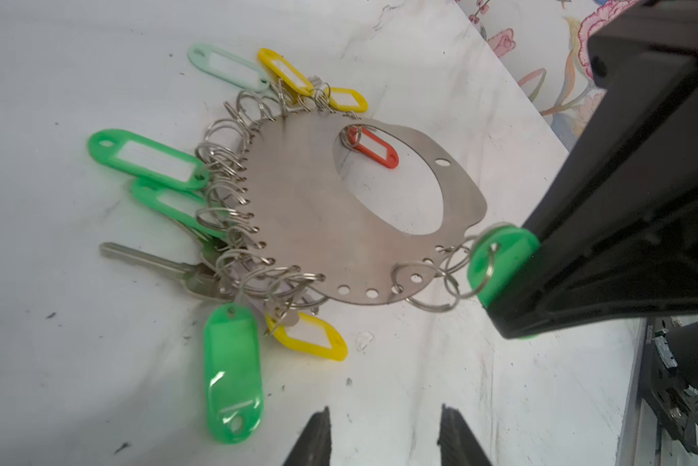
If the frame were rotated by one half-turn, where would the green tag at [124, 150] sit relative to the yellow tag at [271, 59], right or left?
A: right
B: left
A: right
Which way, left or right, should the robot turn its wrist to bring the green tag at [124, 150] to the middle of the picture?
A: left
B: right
A: left
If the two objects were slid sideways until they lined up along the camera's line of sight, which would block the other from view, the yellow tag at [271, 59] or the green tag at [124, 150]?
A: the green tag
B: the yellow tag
A: the green tag
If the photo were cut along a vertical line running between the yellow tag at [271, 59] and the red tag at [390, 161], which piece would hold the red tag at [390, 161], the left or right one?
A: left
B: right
B: right
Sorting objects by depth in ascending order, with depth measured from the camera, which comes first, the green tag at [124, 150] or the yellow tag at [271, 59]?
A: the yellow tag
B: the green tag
B: the green tag
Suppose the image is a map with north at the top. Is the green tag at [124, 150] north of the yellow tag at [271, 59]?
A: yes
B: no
B: no
